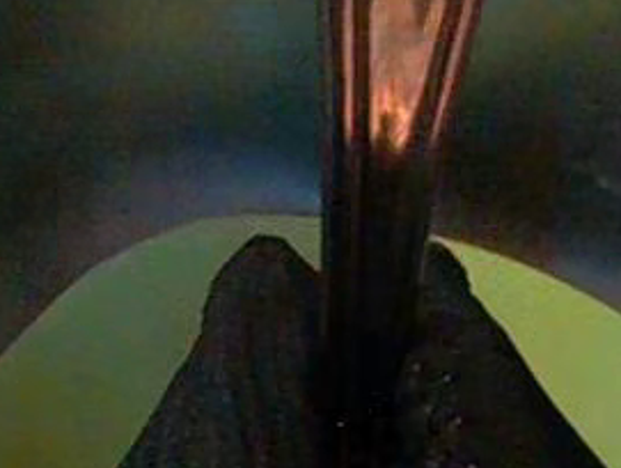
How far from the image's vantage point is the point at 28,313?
1.070 ft

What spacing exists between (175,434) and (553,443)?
0.090 feet

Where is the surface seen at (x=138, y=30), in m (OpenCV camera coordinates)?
(-0.063, -0.074, 0.330)

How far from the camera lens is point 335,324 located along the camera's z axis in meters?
0.079

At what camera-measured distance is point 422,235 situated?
77 mm

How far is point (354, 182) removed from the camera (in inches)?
2.92

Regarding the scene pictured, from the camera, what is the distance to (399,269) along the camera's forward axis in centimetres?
7.7

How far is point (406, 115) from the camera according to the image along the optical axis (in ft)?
0.240

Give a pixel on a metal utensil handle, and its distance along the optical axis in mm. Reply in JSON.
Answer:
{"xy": [397, 21], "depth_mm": 73}

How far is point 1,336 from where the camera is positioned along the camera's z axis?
31.6cm

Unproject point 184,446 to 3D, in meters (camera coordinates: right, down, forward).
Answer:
(-0.009, 0.015, 0.066)

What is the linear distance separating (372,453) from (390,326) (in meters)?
0.011

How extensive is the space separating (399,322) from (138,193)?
290 millimetres

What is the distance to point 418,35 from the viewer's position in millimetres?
73
